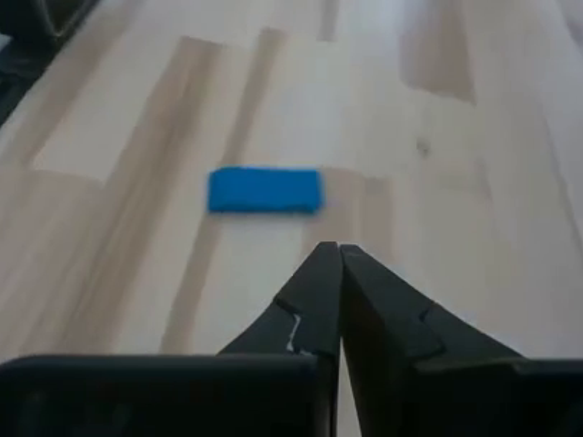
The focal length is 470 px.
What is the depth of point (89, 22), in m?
0.262
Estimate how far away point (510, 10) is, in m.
0.357
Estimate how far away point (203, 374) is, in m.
0.034
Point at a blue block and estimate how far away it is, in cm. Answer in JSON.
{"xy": [266, 190], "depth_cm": 20.3}
